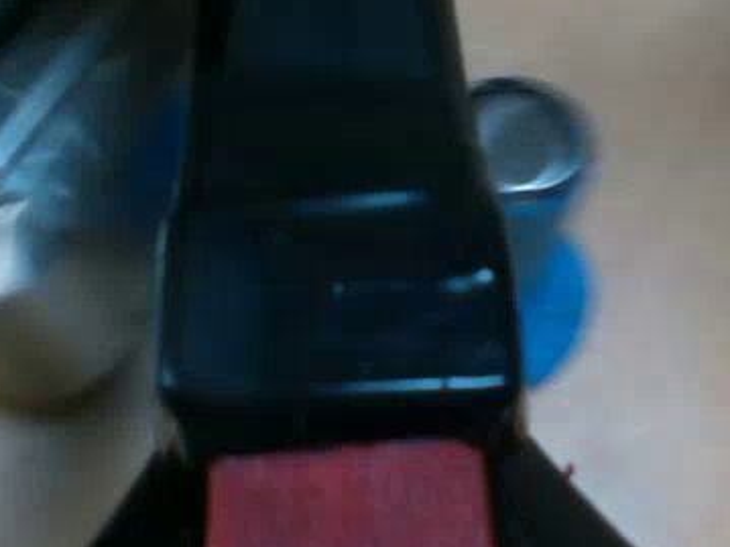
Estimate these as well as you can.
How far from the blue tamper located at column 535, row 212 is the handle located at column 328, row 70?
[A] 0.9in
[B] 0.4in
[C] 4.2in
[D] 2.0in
C
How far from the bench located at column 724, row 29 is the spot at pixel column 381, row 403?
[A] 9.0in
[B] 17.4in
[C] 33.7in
A
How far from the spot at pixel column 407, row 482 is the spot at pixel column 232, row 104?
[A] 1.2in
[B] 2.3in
A
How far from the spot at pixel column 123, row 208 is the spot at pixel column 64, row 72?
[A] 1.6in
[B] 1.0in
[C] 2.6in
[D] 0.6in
B
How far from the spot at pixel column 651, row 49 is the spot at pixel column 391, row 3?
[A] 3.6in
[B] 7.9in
B
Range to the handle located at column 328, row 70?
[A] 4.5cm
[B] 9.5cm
B
